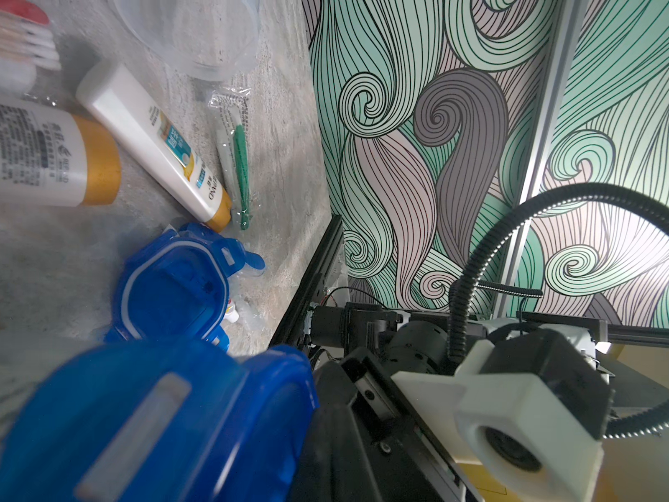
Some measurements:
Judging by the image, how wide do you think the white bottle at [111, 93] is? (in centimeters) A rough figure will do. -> 3 centimeters.
